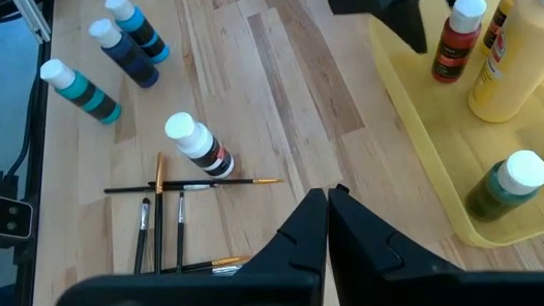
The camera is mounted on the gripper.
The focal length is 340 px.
**What's nearer the camera in this picture, the spot at pixel (160, 236) or the spot at pixel (471, 40)?**
The spot at pixel (471, 40)

**At what distance from the camera does the yellow tray located at (449, 151) appear?**
Approximately 33.2 cm

**What's the z-distance of the spot at pixel (58, 291) from the camera?**
Approximately 38.1 cm

**From where this photo was taken, how far away is the spot at pixel (139, 19)?**
Approximately 42.7 cm

**Find which of the spot at pixel (393, 199) and the spot at pixel (127, 109) lies farther from the camera.**
The spot at pixel (127, 109)

